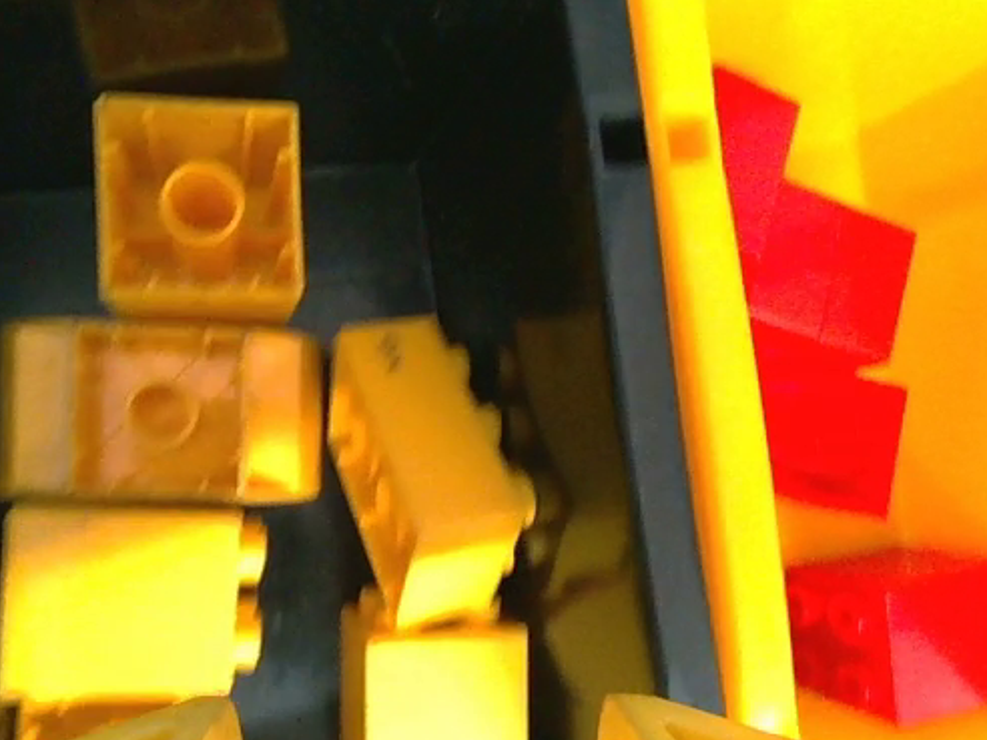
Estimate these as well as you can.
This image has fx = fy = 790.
Q: Suppose the picture is rotated 360 degrees. Which side of the gripper would the yellow lego at 117,410 then be on, right or left?
A: Left
Q: If something were placed exactly halfway between the yellow brick at 434,700 and the red lego at 907,634, would it appear to the right of the yellow brick at 434,700?
A: Yes
Q: If a robot used the yellow lego at 117,410's position as its estimate of where the yellow brick at 434,700 is, which way would that estimate be off in the image, right or left?
A: Left
Q: The orange-yellow bin at 911,65 would vanish from the frame earliest under a pan in which direction, left or right?
A: Left
Q: If this image were split down the middle into two tiles, which tile would lack the red lego at 907,634, left or right?
A: Left
